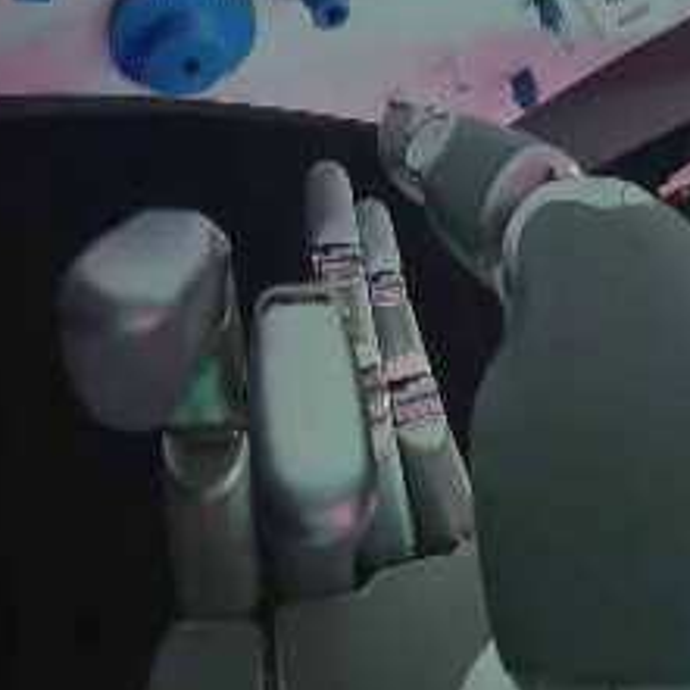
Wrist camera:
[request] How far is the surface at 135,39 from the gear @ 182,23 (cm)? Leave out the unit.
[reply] 2.0
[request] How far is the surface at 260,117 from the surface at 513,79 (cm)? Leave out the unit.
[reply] 18.1
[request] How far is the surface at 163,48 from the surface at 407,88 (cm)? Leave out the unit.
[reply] 16.5
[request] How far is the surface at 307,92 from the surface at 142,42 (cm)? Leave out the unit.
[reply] 11.0
